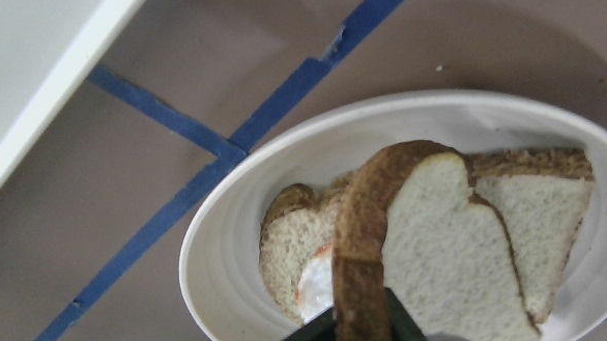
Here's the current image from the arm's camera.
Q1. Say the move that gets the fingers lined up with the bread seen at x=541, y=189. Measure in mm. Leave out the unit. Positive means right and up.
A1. 70, 37

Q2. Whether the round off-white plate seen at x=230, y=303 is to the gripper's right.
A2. No

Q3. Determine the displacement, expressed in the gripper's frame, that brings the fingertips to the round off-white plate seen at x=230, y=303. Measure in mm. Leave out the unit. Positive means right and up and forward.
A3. -56, -27, 67

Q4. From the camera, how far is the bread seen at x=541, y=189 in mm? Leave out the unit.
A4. 182

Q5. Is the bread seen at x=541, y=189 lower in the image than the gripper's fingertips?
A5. No

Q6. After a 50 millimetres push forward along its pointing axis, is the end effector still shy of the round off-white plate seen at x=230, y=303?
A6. Yes

